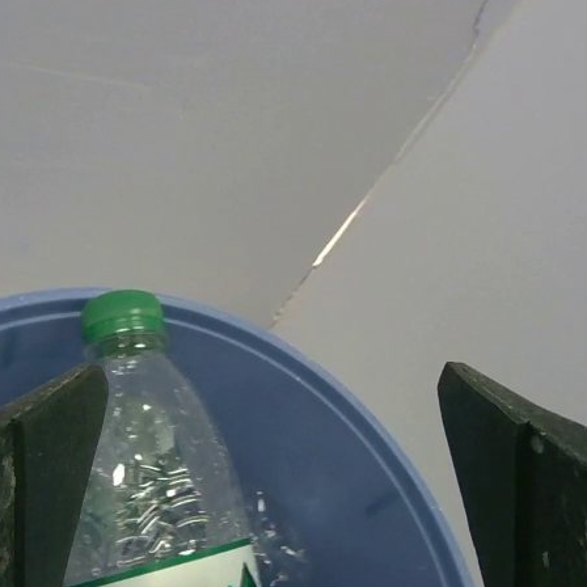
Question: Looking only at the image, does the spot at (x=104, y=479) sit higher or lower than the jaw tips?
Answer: lower

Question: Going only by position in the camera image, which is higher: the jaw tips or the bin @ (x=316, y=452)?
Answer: the jaw tips

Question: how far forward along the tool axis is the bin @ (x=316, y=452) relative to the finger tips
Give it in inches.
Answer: 1.6

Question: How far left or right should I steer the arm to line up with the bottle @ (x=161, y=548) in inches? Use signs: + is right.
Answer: -1.4

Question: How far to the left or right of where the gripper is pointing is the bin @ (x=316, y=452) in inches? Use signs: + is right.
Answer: 0.7

